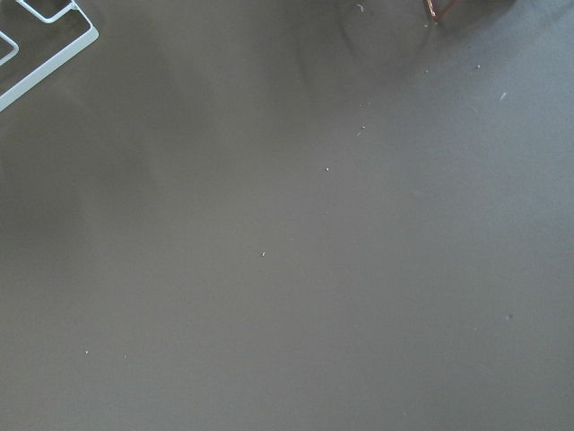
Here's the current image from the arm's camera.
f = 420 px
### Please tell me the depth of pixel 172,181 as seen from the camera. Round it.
35 cm.

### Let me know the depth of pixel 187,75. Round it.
35 cm.

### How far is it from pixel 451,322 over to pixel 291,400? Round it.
15 cm.

